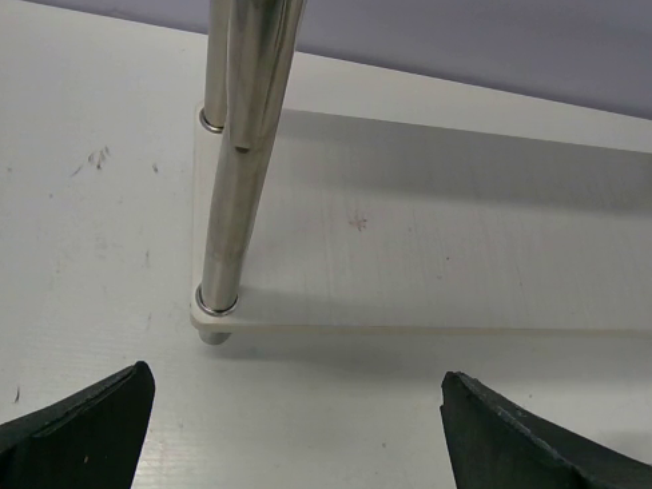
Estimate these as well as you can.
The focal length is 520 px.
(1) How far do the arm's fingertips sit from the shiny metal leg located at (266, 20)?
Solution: approx 4.4in
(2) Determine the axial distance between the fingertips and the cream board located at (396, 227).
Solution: Roughly 9.7in ahead of the tips.
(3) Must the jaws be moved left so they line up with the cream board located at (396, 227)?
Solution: nope
